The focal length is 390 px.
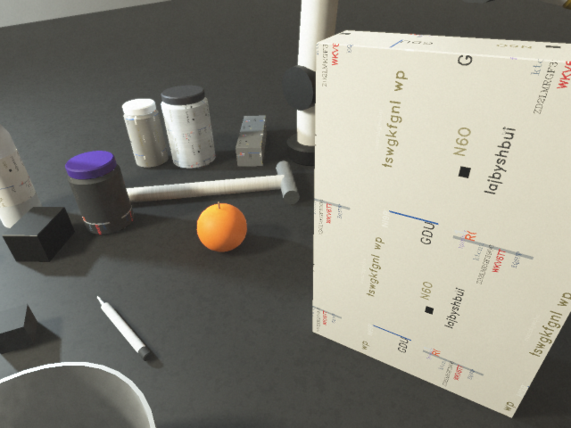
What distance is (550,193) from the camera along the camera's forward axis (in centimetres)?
23.7

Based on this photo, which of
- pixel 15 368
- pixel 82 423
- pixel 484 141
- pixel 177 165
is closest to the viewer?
pixel 484 141

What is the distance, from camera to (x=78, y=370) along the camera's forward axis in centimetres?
29.6

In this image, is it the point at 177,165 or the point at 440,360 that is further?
the point at 177,165

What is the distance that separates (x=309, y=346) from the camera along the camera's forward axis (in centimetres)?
41.4

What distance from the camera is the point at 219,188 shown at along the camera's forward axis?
663 mm

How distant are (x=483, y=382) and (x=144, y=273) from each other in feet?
1.33

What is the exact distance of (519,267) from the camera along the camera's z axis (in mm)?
270

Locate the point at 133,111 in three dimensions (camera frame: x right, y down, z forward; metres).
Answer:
(-0.276, -0.187, 0.705)

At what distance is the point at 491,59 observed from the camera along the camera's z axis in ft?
0.71

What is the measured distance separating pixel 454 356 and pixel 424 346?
0.03m

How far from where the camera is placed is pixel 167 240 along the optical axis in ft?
1.89

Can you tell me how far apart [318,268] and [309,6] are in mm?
455

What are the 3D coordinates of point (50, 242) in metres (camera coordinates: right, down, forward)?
(-0.328, 0.039, 0.543)

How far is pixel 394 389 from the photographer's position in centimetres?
37.1

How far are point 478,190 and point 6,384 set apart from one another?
36.3 cm

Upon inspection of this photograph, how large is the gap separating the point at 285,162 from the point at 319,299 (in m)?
0.37

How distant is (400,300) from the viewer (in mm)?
342

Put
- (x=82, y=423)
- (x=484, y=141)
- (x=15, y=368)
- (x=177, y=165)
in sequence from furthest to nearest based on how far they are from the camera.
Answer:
1. (x=177, y=165)
2. (x=15, y=368)
3. (x=82, y=423)
4. (x=484, y=141)

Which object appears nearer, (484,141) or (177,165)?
(484,141)

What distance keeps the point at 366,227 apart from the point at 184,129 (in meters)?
0.50

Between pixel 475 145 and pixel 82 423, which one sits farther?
pixel 82 423

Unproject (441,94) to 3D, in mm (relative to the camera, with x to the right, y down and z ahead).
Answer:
(96, -74, 240)
